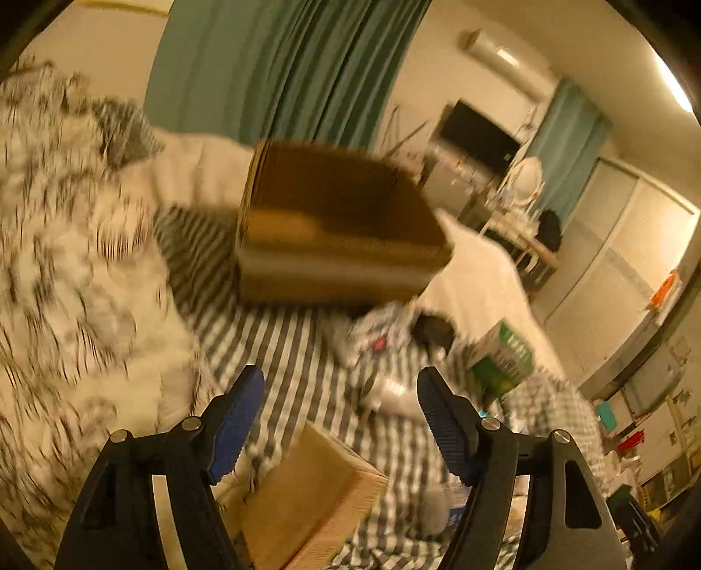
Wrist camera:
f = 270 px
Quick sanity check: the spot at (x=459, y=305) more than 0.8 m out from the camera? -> no
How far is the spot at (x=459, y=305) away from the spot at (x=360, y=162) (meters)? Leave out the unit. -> 0.325
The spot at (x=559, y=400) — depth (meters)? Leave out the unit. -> 0.368
